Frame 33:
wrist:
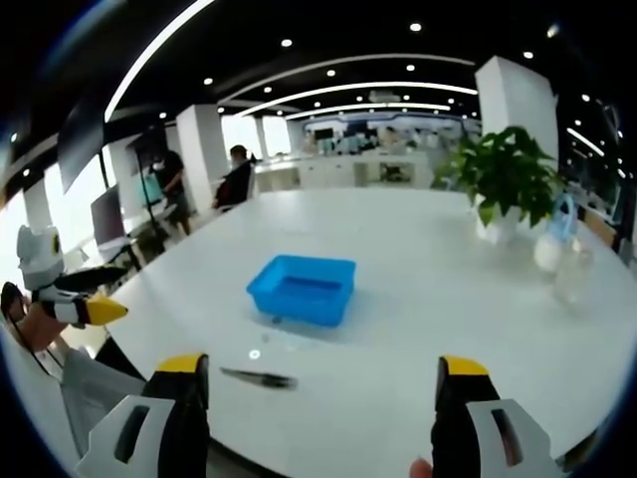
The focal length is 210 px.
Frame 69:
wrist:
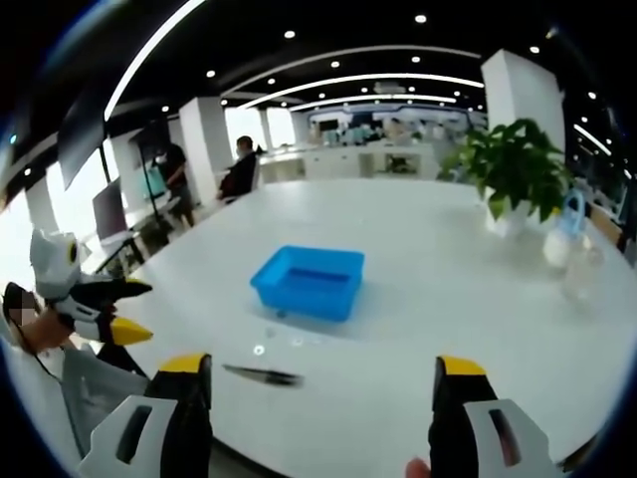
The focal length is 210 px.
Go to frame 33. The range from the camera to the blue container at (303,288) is 0.412 m.
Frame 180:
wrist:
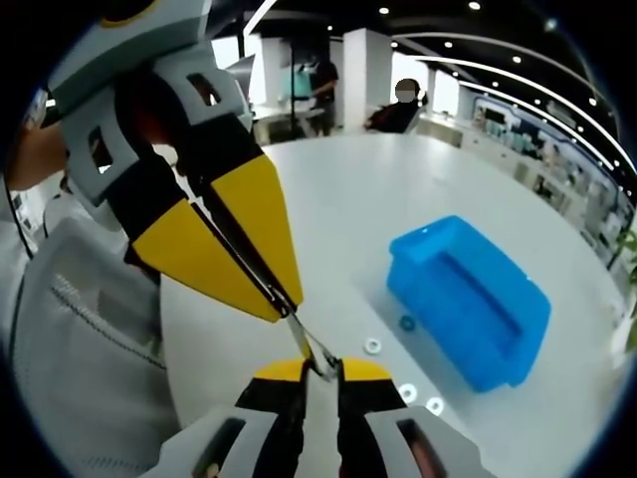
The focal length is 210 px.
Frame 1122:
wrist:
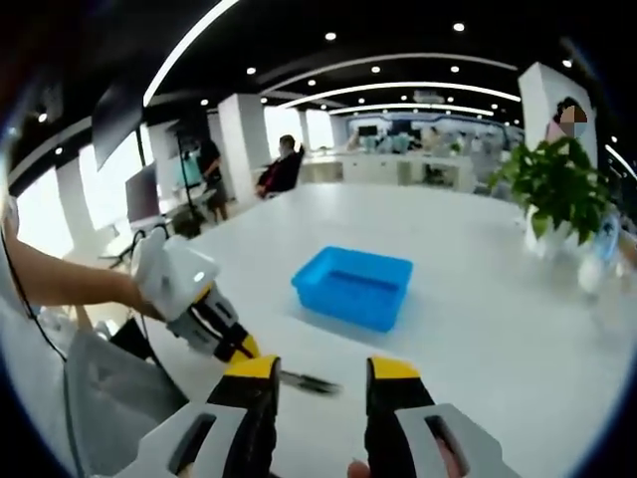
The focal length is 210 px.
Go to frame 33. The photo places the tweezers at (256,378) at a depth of 0.248 m.
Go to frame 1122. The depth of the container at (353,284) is 0.377 m.
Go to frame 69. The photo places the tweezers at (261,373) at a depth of 0.245 m.
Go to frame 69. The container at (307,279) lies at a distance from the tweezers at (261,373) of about 0.202 m.
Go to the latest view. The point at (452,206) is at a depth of 0.688 m.
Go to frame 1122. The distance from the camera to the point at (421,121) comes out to 4.161 m.
